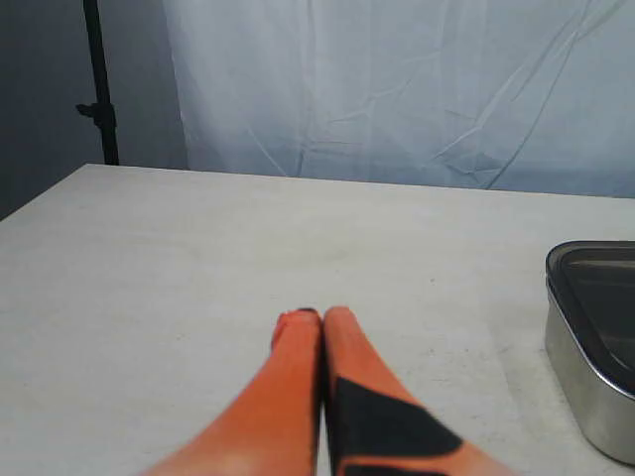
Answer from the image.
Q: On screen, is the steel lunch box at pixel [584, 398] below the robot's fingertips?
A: yes
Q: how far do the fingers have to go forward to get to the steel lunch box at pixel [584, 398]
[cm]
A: 15.9
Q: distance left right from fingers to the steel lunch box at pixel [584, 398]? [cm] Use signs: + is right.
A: +17.3
